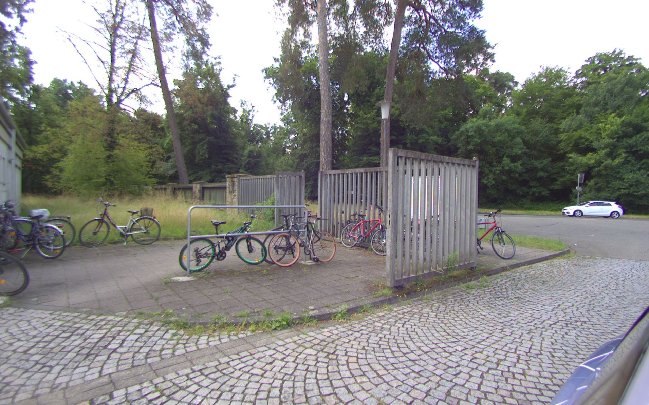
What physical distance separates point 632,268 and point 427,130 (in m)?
33.0

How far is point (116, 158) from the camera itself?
24.1m

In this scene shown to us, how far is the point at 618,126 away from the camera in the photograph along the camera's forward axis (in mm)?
35128

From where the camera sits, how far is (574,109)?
46.6 m

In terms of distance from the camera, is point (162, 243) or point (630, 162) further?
point (630, 162)

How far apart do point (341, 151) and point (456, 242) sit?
122 ft

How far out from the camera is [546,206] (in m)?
41.7

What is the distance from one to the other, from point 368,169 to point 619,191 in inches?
1554

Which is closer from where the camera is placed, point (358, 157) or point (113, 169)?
point (113, 169)

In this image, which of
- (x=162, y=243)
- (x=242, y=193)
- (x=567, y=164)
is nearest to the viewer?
(x=162, y=243)

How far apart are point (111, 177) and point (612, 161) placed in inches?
1790

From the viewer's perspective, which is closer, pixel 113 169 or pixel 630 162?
pixel 113 169

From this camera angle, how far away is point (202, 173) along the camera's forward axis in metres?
47.4

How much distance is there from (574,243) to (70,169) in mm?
30049

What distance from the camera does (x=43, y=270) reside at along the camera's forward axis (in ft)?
18.9

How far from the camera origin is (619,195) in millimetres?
35391

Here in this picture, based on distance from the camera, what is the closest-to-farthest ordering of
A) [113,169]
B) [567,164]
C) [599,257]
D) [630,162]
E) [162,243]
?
[162,243] < [599,257] < [113,169] < [630,162] < [567,164]

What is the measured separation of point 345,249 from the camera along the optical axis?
892cm

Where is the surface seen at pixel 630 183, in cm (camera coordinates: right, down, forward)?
(3102, -183, 3458)

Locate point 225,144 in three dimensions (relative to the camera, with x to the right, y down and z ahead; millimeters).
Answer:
(-14560, -8171, 49063)

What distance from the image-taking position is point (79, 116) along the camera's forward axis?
21198mm

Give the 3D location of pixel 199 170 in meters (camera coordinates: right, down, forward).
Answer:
(-17.86, -4.45, 48.00)

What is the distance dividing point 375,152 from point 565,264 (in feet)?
100
